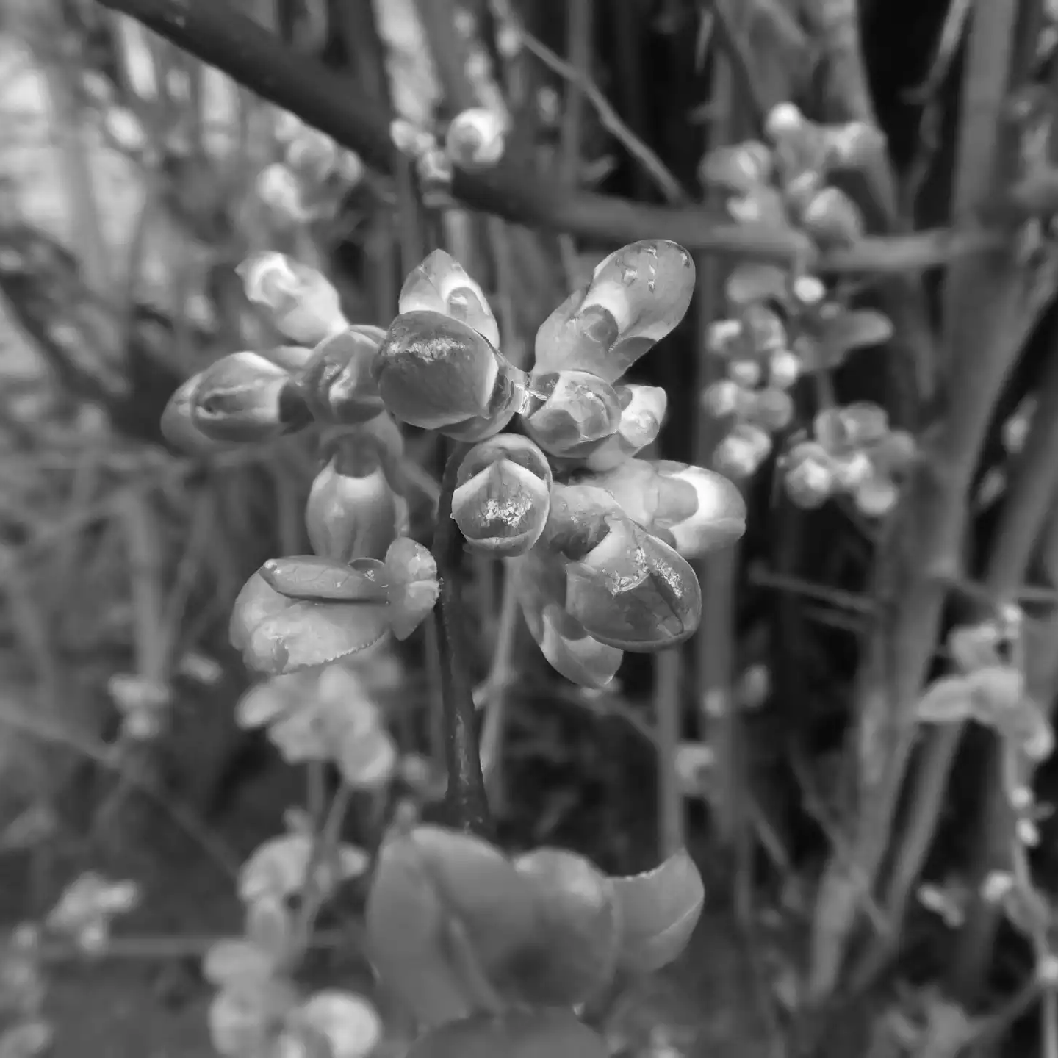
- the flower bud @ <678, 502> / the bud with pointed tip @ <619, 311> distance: 1.9 centimetres
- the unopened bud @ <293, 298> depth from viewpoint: 15.6 centimetres
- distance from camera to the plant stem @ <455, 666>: 12.3 centimetres
